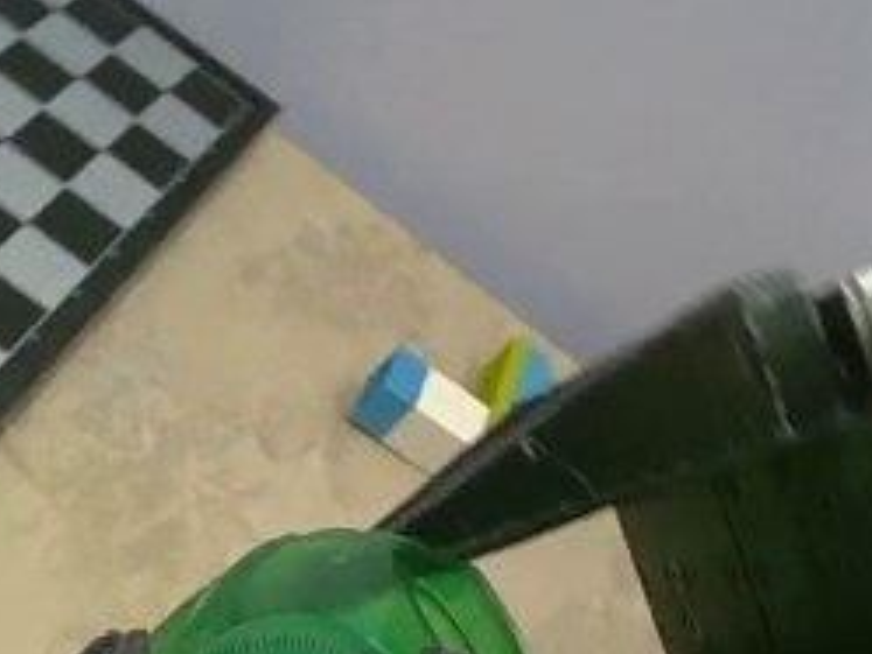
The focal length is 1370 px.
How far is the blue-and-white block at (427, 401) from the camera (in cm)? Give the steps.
Physical size ≈ 4.3 cm
Edge pixels: (396, 449), (445, 376)
Size in the image = sqrt((445 - 396)^2 + (449 - 376)^2) = 88 px
Distance = focal length * physical size / size in the image = 1370 * 4.3 / 88 = 66.9 cm
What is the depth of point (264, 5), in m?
0.763
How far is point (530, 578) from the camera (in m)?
0.685
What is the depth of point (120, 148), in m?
0.682
